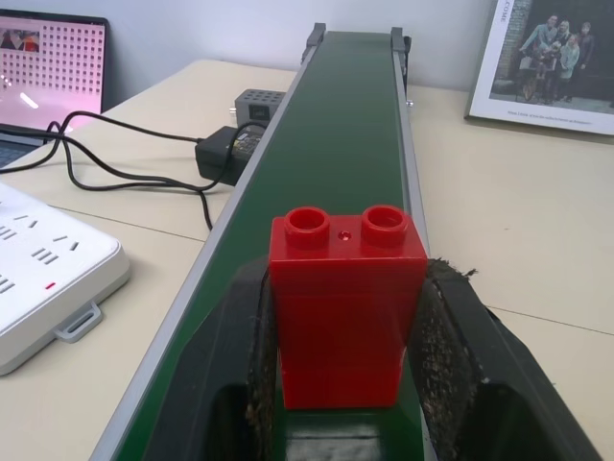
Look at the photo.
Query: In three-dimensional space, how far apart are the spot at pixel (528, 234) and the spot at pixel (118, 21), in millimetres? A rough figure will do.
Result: 743 mm.
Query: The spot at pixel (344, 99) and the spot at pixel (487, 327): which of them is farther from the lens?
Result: The spot at pixel (344, 99).
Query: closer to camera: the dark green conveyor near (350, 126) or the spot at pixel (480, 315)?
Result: The spot at pixel (480, 315).
